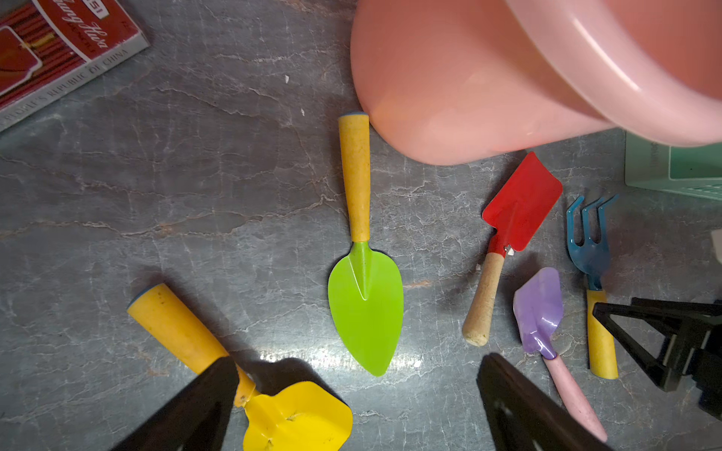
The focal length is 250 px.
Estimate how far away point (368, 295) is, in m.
0.24
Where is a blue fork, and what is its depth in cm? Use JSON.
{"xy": [590, 256], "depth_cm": 32.3}
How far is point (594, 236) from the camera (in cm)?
33.4
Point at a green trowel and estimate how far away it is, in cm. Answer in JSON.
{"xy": [364, 280], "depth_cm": 23.6}
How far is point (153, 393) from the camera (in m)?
0.19
